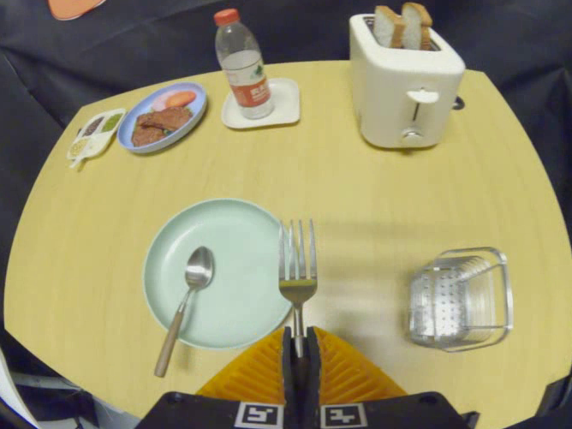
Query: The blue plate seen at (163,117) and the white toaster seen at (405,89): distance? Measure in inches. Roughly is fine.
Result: Around 17 inches.
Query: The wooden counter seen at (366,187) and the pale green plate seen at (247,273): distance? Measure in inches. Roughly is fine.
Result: Around 8 inches.
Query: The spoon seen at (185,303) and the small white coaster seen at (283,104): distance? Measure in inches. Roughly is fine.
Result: Around 16 inches.
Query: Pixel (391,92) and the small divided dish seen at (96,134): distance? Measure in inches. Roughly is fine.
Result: Around 25 inches.
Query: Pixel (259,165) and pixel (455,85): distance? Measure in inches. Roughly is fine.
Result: Around 12 inches.
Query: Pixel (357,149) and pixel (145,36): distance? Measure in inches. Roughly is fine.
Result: Around 26 inches.
